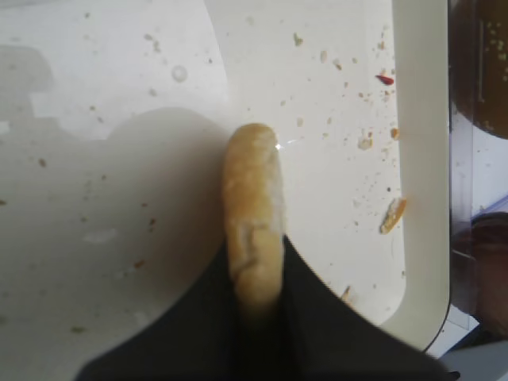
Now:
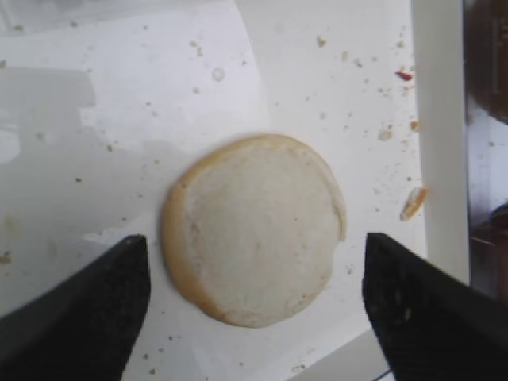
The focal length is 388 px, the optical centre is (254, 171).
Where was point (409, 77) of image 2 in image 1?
[390, 81]
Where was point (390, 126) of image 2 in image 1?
[370, 134]
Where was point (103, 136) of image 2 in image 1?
[35, 147]
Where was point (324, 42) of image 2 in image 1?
[300, 40]
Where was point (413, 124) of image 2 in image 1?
[393, 131]
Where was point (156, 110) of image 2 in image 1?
[103, 116]
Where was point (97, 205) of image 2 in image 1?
[28, 232]
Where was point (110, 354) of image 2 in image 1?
on the gripper
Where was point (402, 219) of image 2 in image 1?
[381, 232]
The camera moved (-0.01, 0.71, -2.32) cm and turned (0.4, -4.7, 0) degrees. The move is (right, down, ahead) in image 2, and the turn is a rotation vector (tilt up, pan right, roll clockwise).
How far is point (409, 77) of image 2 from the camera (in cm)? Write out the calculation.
Same point in image 1: (390, 81)
Lens distortion: small
With the camera's turn undone = (390, 81) rotated by (-0.4, 4.7, 0) degrees = (427, 81)
Shift in x = 427 - 409 = 18 px
Pixels from centre = 427 - 254 = 173 px
Depth = (focal length * move right - pixels from centre * move ahead) / shift = (388 * (-0.01) - 173 * (-2.32)) / 18 = (-3.88 - (-401.36)) / 18 = 397.48 / 18 = 22.1 cm
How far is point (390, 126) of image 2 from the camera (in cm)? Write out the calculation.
Same point in image 1: (370, 134)
Lens distortion: small
With the camera's turn undone = (370, 134) rotated by (-0.4, 4.7, 0) degrees = (406, 136)
Shift in x = 406 - 390 = 16 px
Pixels from centre = 406 - 254 = 152 px
Depth = (focal length * move right - pixels from centre * move ahead) / shift = (388 * (-0.01) - 152 * (-2.32)) / 16 = (-3.88 - (-352.64)) / 16 = 348.76 / 16 = 21.8 cm
